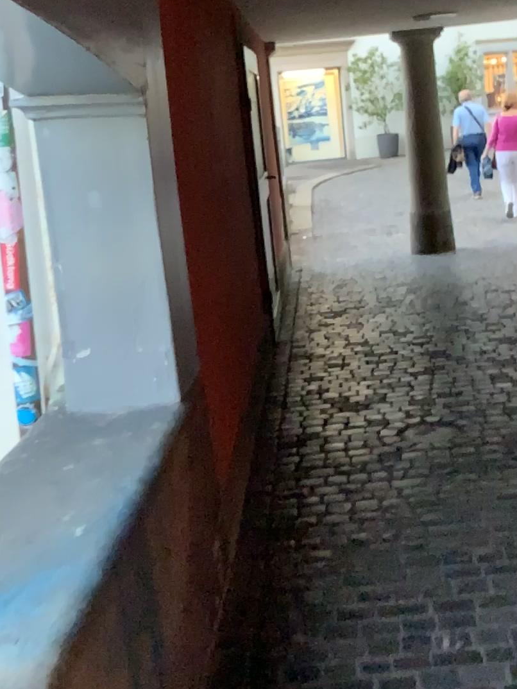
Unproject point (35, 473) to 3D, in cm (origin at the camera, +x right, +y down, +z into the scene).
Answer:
(-50, 29, 242)

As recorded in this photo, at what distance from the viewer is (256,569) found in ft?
10.8

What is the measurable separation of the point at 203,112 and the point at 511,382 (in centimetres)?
214

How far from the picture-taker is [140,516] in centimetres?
221

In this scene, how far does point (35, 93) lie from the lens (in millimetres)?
2575

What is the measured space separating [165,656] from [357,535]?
1.22 meters

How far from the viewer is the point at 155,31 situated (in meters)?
2.77

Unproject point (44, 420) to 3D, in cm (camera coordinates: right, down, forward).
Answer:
(-59, 21, 293)

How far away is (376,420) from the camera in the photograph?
4.65 metres

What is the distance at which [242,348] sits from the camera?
4.13 m

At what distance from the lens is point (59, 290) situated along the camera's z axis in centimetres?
281

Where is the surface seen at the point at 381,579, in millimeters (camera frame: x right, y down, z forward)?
(368, 695, 3114)

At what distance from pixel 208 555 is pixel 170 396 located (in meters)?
0.51

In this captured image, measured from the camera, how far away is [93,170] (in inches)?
107

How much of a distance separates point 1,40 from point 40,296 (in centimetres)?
91

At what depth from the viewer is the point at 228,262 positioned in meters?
3.96
